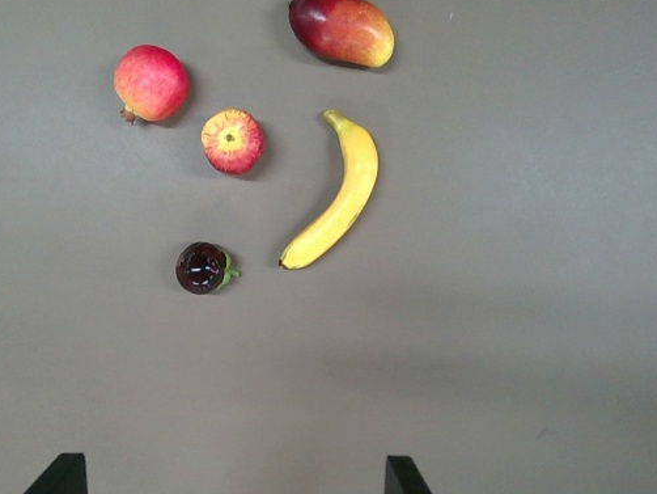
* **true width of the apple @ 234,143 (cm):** 7
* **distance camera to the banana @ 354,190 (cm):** 58
